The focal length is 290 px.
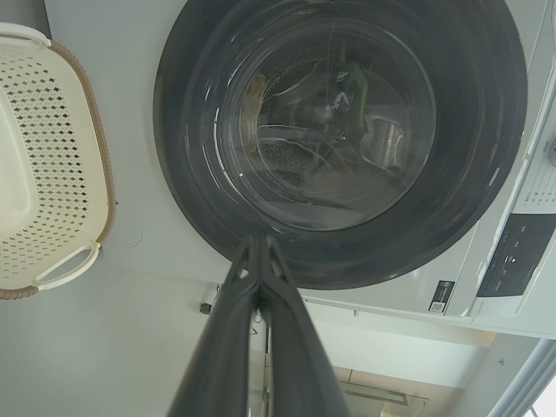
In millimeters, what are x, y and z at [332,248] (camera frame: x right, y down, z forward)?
(86, 63, 459)

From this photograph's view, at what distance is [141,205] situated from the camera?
1.598ft

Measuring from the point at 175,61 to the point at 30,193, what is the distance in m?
0.303

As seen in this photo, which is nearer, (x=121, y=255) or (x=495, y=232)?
(x=495, y=232)

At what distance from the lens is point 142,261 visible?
53.5cm

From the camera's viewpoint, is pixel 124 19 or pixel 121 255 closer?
pixel 124 19

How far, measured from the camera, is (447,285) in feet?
1.415

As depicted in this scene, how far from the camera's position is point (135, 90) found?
0.408 metres

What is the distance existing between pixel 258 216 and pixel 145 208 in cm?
20.3

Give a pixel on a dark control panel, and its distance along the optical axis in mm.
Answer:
(518,255), 399 mm

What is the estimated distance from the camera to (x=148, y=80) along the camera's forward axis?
40.2cm

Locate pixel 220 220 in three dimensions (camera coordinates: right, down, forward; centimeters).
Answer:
(-9.1, 2.1, 44.9)

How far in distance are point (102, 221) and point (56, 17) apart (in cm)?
31.4

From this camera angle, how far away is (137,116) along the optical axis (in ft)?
1.392

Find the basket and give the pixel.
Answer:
(60,145)

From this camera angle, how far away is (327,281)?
0.461 m

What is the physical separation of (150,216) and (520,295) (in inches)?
23.61

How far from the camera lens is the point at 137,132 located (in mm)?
435
